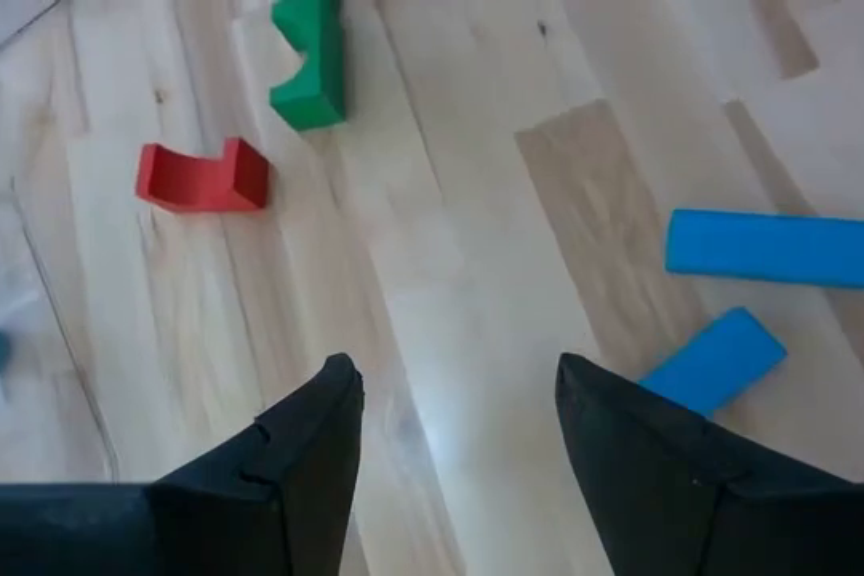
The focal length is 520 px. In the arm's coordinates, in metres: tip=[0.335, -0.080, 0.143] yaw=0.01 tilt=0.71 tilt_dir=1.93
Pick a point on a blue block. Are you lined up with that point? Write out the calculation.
Blue block: at (781, 248)
Spot straight below the gripper: (519, 424)
Error right in the picture ≈ 0.108 m
Error up in the picture ≈ 0.064 m
Picture right, in the arm's axes = (cos(yaw), sin(yaw)) = (cos(0.01), sin(0.01)) = (1.000, 0.010)
Picture up, in the arm's axes = (-sin(yaw), cos(yaw)) = (-0.010, 1.000)
Move = error right × picture right + error up × picture up = 0.108 × (1.000, 0.010) + 0.064 × (-0.010, 1.000) = (0.107, 0.065) m
New position = tip + move = (0.335, -0.080) + (0.107, 0.065) = (0.442, -0.015) m
Distance to move = √(0.107² + 0.065²) = 0.125 m
Lined up (within 0.02 m)? 0.125 ≥ 0.02, so no
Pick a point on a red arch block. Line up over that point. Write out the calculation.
Red arch block: at (191, 184)
Spot straight below the gripper: (519, 424)
Error right in the picture ≈ -0.169 m
Error up in the picture ≈ 0.130 m
Picture right, in the arm's axes = (cos(yaw), sin(yaw)) = (cos(0.01), sin(0.01)) = (1.000, 0.010)
Picture up, in the arm's axes = (-sin(yaw), cos(yaw)) = (-0.010, 1.000)
Move = error right × picture right + error up × picture up = -0.169 × (1.000, 0.010) + 0.130 × (-0.010, 1.000) = (-0.170, 0.128) m
New position = tip + move = (0.335, -0.080) + (-0.170, 0.128) = (0.165, 0.048) m
Distance to move = √((-0.170)² + 0.128²) = 0.213 m
Lined up before moving (within 0.02 m)? 0.213 ≥ 0.02, so no
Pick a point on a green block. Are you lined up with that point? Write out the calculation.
Green block: at (308, 98)
Spot straight below the gripper: (519, 424)
Error right in the picture ≈ -0.090 m
Error up in the picture ≈ 0.157 m
Picture right, in the arm's axes = (cos(yaw), sin(yaw)) = (cos(0.01), sin(0.01)) = (1.000, 0.010)
Picture up, in the arm's axes = (-sin(yaw), cos(yaw)) = (-0.010, 1.000)
Move = error right × picture right + error up × picture up = -0.090 × (1.000, 0.010) + 0.157 × (-0.010, 1.000) = (-0.092, 0.156) m
New position = tip + move = (0.335, -0.080) + (-0.092, 0.156) = (0.243, 0.076) m
Distance to move = √((-0.092)² + 0.156²) = 0.181 m
Lined up (within 0.02 m)? 0.181 ≥ 0.02, so no
